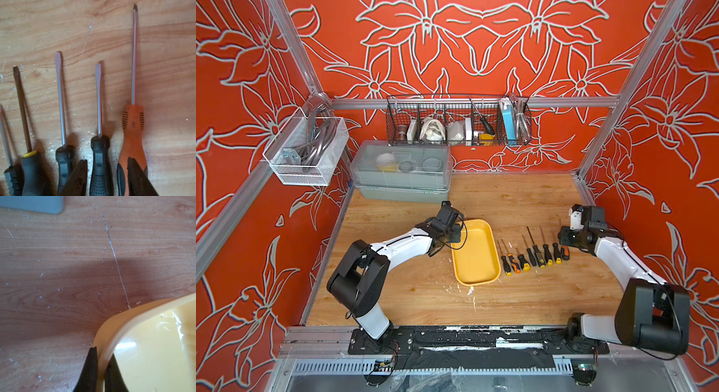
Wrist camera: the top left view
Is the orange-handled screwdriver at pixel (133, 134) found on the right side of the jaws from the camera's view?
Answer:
Yes.
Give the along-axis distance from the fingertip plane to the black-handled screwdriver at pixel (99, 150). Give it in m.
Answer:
0.024
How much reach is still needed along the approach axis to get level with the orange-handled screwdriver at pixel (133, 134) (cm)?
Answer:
2.7
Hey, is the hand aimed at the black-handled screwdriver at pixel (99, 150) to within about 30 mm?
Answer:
Yes.
